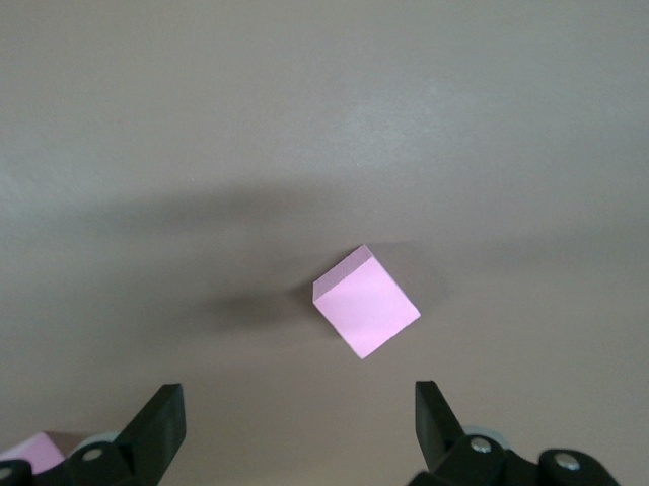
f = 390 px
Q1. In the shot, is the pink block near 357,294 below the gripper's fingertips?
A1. No.

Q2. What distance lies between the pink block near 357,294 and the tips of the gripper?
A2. The gap between the jaw tips and the pink block near 357,294 is about 14.2 centimeters.

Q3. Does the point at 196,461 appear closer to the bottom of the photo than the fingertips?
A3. Yes.

